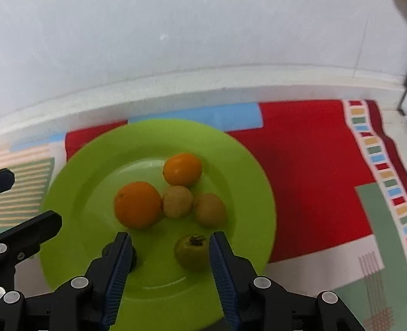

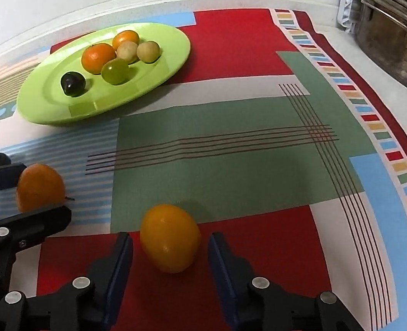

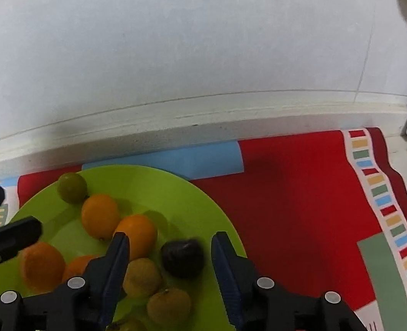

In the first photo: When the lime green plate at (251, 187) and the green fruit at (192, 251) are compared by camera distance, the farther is the lime green plate.
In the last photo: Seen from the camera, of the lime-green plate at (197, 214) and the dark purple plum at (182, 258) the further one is the lime-green plate.
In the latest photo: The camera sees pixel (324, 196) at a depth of 19.8 centimetres.
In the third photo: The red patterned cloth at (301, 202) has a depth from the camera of 19.4 centimetres.
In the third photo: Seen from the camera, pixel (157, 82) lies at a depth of 19.0 centimetres.
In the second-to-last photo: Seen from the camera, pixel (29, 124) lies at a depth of 20.6 centimetres.
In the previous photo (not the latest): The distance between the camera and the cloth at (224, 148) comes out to 17.4 centimetres.
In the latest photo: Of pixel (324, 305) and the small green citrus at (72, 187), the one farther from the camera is the small green citrus at (72, 187).
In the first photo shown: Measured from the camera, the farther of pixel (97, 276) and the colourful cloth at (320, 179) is the colourful cloth at (320, 179).
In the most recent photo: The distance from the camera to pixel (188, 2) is 14.4 centimetres.
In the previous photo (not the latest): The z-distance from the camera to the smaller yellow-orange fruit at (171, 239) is 10.7 centimetres.
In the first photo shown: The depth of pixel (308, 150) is 24.4 centimetres.
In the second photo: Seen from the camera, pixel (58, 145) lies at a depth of 18.4 centimetres.
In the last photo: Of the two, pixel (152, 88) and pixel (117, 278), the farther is pixel (152, 88).
